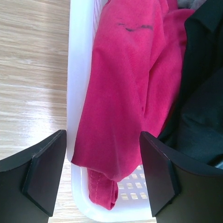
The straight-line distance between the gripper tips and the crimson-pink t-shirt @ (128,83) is four centimetres.
